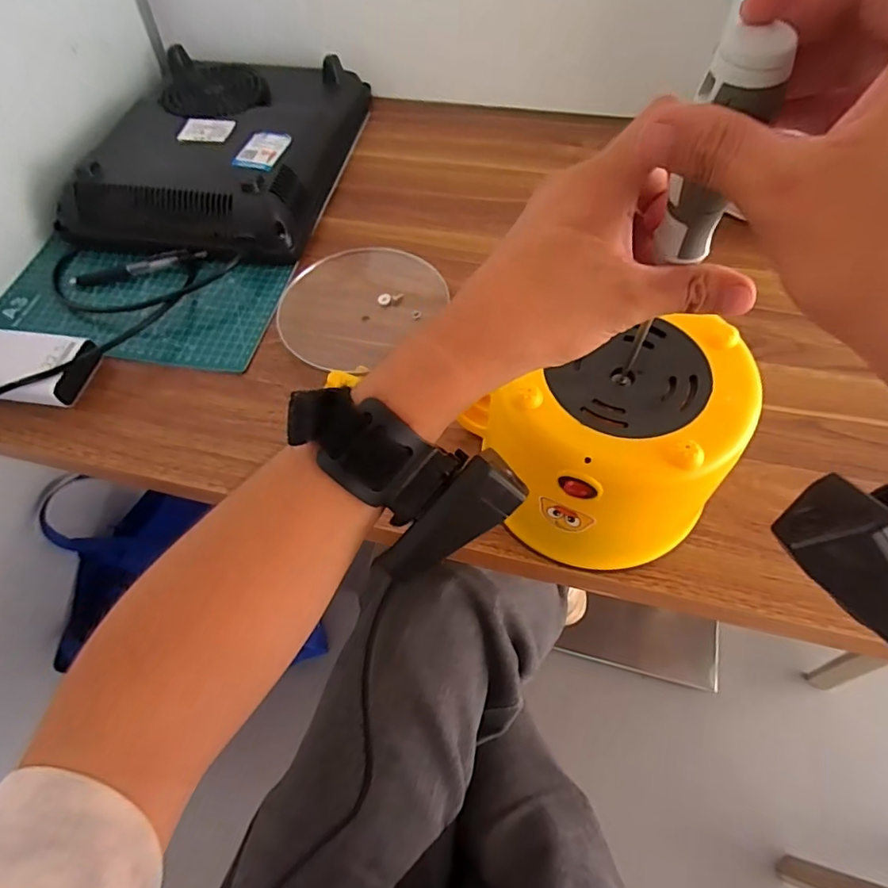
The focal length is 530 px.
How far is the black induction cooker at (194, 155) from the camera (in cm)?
62.6
